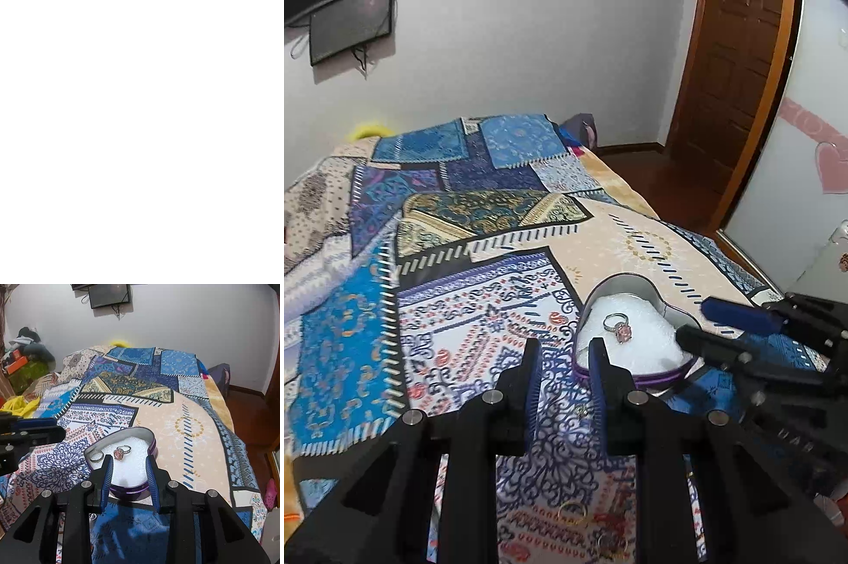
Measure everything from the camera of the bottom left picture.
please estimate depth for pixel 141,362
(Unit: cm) Maybe 66 cm.
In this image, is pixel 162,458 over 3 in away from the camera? Yes
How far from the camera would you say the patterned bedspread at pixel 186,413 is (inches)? Maybe 10 in.
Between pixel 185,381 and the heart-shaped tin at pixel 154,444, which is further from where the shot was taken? I'd go with pixel 185,381.
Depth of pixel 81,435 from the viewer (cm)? That's 24 cm.
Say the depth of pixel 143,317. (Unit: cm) About 100 cm.
